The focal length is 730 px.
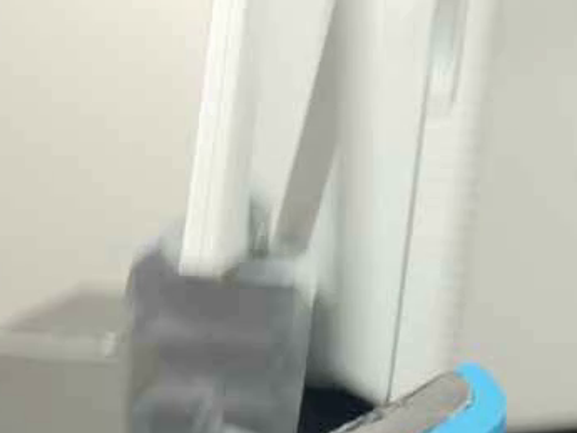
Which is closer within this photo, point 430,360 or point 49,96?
point 430,360

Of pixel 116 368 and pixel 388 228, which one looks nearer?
pixel 388 228

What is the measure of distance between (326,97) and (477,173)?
0.136m

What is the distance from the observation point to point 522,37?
1.107 ft

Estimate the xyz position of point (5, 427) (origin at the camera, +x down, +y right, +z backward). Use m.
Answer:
(0.124, -0.163, -0.442)

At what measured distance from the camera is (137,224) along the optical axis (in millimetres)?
950

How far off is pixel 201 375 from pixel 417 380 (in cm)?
11.2

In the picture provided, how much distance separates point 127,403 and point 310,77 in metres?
0.220

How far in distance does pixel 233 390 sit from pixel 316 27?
218mm

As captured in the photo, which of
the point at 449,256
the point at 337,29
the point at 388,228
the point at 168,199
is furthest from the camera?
the point at 168,199

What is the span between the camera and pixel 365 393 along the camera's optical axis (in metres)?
0.404

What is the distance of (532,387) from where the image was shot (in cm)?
36.5

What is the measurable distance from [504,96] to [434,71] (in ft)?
0.124

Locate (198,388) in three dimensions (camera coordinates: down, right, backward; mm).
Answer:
(90, -47, -383)

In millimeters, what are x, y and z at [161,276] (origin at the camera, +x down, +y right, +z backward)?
(31, -63, -377)

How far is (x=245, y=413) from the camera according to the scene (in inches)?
15.06

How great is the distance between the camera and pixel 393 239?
38.1cm

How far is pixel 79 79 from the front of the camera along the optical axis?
957 mm

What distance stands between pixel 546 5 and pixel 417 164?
0.308 ft

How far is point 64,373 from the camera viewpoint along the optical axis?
21.33 inches

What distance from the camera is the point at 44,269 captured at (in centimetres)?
97.5

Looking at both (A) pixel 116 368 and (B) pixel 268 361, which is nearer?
(B) pixel 268 361

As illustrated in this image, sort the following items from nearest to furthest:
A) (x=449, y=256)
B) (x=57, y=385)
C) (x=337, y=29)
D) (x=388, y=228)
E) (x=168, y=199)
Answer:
(x=449, y=256)
(x=388, y=228)
(x=337, y=29)
(x=57, y=385)
(x=168, y=199)
